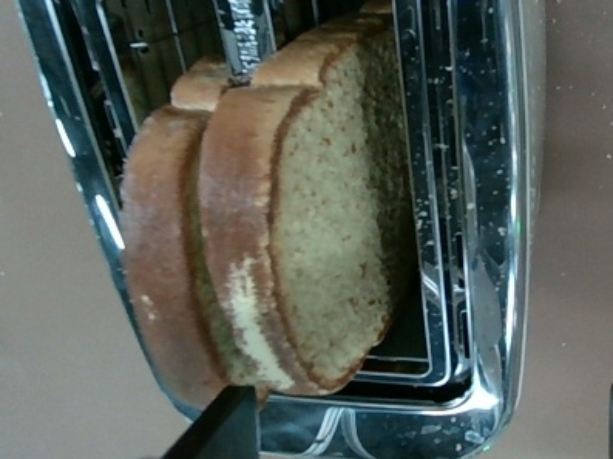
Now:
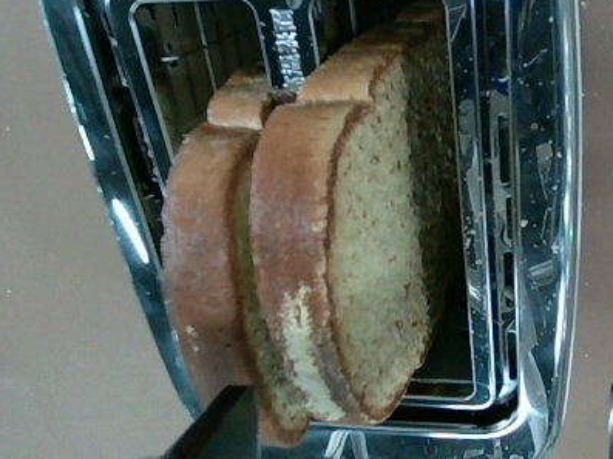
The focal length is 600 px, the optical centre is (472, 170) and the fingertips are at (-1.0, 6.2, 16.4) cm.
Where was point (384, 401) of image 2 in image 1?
[336, 373]
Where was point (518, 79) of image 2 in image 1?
[460, 67]
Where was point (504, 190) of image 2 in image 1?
[453, 174]
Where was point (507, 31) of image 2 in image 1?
[449, 22]
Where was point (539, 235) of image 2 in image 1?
[486, 217]
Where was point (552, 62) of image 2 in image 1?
[493, 52]
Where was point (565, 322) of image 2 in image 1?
[516, 303]
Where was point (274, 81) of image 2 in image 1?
[233, 67]
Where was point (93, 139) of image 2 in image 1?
[64, 120]
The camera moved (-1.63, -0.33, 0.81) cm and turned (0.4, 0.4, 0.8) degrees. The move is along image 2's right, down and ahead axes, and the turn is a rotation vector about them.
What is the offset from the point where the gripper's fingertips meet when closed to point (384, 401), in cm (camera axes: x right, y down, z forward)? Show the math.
Match in image 1: (336, 373)
Lens distortion: small
Corrected for the turn = (336, 373) rotated by (-0.4, -0.4, -0.8) degrees = (334, 380)
Disparity in x = 334 - 384 = -50 px
Pixels from centre = 334 - 472 = -138 px
Depth = (focal length × move right - pixels from centre × move ahead) / disparity = (600 × (-1.63) - (-138) × 0.81) / (-50) = (-978 - (-111.78)) / (-50) = -866.22 / (-50) = 17.3 cm
Right of the camera = (x - centre x) × depth / focal length = (384 - 472) × 17.3 / 600 = -2.5 cm
Down from the camera = (y - centre y) × depth / focal length = (401 - 170) × 17.3 / 600 = 6.7 cm
From the fingertips = (right, down, depth) - fingertips = (-2.5, 6.7, 17.3) - (-1.0, 6.2, 16.4) = (-1.5, 0.5, 0.9) cm
Is that point where the fingertips would close? maybe
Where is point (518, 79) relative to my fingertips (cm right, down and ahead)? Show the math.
Match in image 1: (460, 67)
Lens distortion: small
Corrected for the turn = (460, 67) rotated by (-0.4, -0.4, -0.8) degrees = (454, 71)
Disparity in x = 454 - 518 = -64 px
Pixels from centre = 454 - 472 = -18 px
Depth = (focal length × move right - pixels from centre × move ahead) / disparity = (600 × (-1.63) - (-18) × 0.81) / (-64) = (-978 - (-14.58)) / (-64) = -963.42 / (-64) = 15.1 cm
Right of the camera = (x - centre x) × depth / focal length = (518 - 472) × 15.1 / 600 = 1.2 cm
Down from the camera = (y - centre y) × depth / focal length = (79 - 170) × 15.1 / 600 = -2.3 cm
From the fingertips = (right, down, depth) - fingertips = (1.2, -2.3, 15.1) - (-1.0, 6.2, 16.4) = (2.2, -8.5, -1.3) cm
Is that point where the fingertips would close? no
